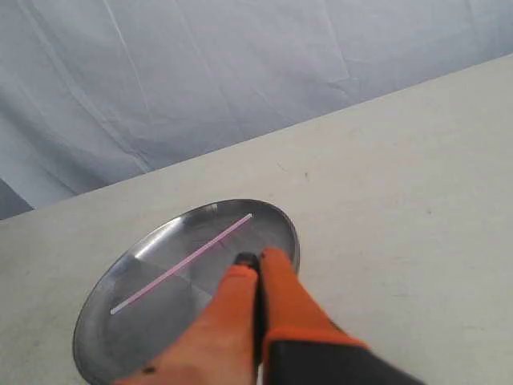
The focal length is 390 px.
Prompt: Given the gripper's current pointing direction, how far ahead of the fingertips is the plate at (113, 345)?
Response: 22.0 centimeters

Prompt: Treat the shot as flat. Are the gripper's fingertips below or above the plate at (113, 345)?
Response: above

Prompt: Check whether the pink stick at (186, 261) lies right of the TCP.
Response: no

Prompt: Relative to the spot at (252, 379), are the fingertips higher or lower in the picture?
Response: higher

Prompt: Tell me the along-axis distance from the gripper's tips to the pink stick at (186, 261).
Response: 30.7 centimeters

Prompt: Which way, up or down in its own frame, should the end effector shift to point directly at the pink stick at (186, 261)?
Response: down

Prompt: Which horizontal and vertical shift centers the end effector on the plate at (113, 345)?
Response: left 14.3 centimeters, down 22.8 centimeters

